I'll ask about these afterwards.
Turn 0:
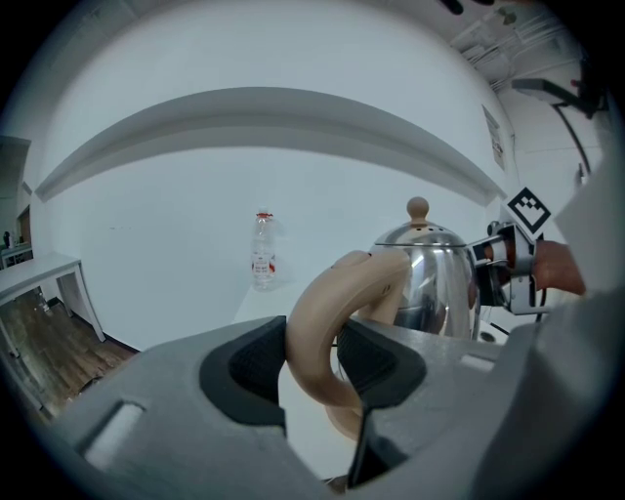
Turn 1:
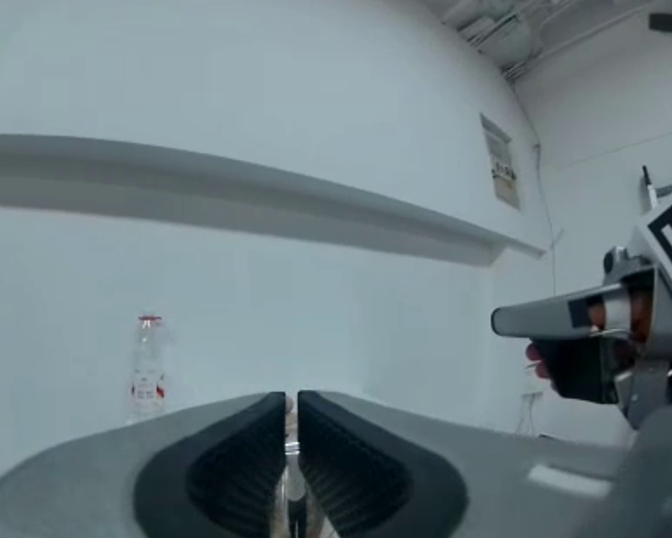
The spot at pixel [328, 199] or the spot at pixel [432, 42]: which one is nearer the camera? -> It looks like the spot at pixel [328, 199] is nearer.
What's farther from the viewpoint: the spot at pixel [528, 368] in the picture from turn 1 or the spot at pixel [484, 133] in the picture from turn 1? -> Looks like the spot at pixel [528, 368] in the picture from turn 1.
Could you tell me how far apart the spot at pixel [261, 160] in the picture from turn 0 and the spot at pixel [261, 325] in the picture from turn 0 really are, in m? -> Close to 0.602 meters.
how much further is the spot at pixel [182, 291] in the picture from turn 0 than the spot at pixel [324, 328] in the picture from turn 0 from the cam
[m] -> Roughly 0.458 meters farther from the camera.
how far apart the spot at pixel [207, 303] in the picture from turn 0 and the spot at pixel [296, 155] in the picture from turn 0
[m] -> Around 0.759 meters, point to point.
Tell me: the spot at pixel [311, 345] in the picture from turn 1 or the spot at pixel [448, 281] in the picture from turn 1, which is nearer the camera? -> the spot at pixel [311, 345] in the picture from turn 1
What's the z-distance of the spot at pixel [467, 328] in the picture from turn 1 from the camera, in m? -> That's 1.313 meters.
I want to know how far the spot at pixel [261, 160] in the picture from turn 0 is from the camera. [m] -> About 0.509 meters from the camera.
